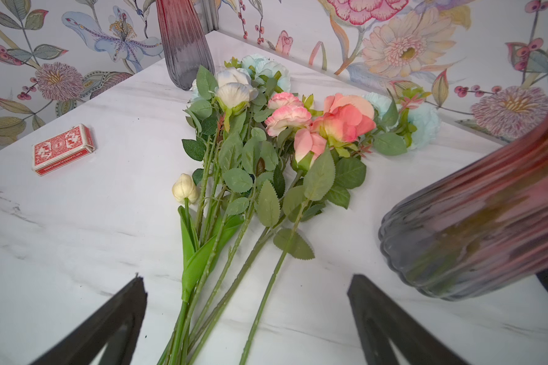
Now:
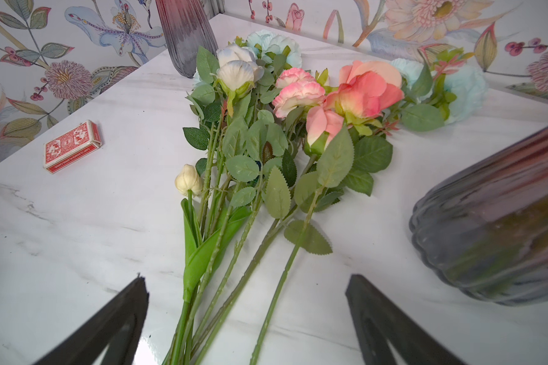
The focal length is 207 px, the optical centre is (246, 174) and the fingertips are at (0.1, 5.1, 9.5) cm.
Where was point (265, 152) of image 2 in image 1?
[258, 167]
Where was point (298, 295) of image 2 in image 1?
[285, 295]
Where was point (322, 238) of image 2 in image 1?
[306, 245]
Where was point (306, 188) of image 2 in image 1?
[293, 200]
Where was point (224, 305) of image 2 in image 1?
[218, 305]
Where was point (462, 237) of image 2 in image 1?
[418, 244]
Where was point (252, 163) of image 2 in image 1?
[246, 176]
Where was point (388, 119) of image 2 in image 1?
[363, 143]
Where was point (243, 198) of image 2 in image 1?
[238, 207]
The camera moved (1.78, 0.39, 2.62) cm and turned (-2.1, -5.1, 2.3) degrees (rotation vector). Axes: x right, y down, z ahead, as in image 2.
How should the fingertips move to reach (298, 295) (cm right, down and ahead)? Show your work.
In image 1: (285, 295)
Lens distortion: small
Corrected for the turn = (285, 295) rotated by (2.1, 5.1, -2.3) degrees = (308, 286)
Parallax in x = 308 − 298 = 10 px
Pixels from centre = 308 − 246 = 62 px
Depth = (focal length × move right − pixels from centre × move ahead) / parallax = (207 × 1.78 − 62 × 2.62) / 10 = (368.46 − 162.44) / 10 = 206.02 / 10 = 20.6 cm
Right of the camera ≈ 5.2 cm
Down from the camera ≈ 11.2 cm
From the fingertips = (right, down, depth) − fingertips = (5.2, 11.2, 20.6) − (0.1, 5.1, 9.5) = (5.1, 6.1, 11.1) cm
Would closing now pinch that exact spot? no
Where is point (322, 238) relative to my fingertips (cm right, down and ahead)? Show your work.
In image 1: (306, 245)
Lens distortion: small
Corrected for the turn = (306, 245) rotated by (2.1, 5.1, -2.3) degrees = (328, 236)
Parallax in x = 328 − 322 = 6 px, too small to triangulate
Estimated depth ≈ 23.2 cm
Right of the camera ≈ 8.5 cm
Down from the camera ≈ 6.7 cm
From the fingertips = (right, down, depth) − fingertips = (8.5, 6.7, 23.2) − (0.1, 5.1, 9.5) = (8.4, 1.6, 13.7) cm
Would closing now pinch that exact spot? no
